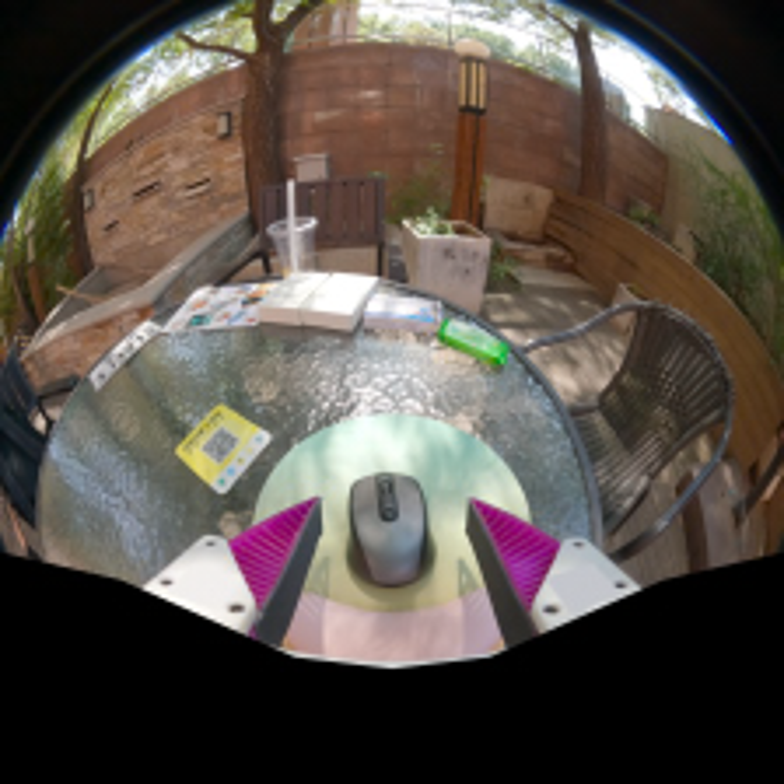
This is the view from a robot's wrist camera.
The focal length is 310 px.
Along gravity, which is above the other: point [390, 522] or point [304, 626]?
It's point [390, 522].
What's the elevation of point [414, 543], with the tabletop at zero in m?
Its height is 0.040m.
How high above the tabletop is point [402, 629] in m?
Its height is 0.022m.
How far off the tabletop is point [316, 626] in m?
Its height is 0.020m.
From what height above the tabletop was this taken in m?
The camera is at 0.239m.
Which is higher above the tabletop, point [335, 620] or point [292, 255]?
It's point [292, 255].
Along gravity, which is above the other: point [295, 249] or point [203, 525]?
Point [295, 249] is higher.
